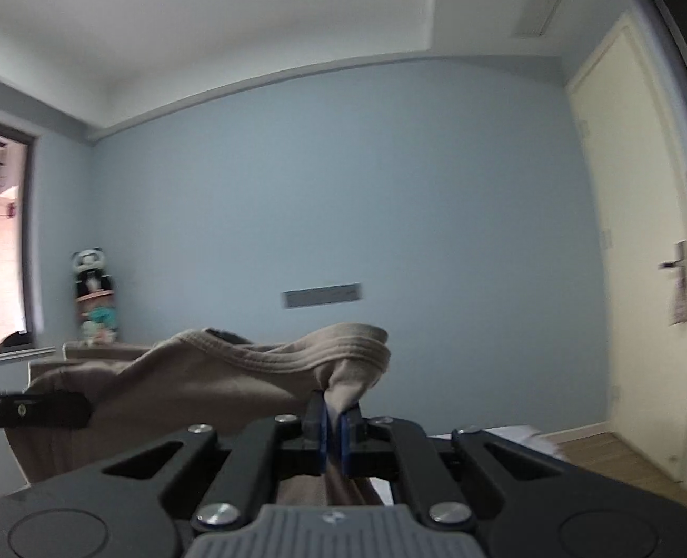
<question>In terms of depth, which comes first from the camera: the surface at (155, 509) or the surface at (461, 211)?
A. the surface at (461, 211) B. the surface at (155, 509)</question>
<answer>B. the surface at (155, 509)</answer>
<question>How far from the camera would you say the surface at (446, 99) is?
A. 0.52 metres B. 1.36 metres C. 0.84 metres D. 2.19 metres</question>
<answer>D. 2.19 metres</answer>
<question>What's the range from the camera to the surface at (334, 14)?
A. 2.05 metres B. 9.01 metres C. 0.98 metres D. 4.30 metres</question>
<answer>A. 2.05 metres</answer>
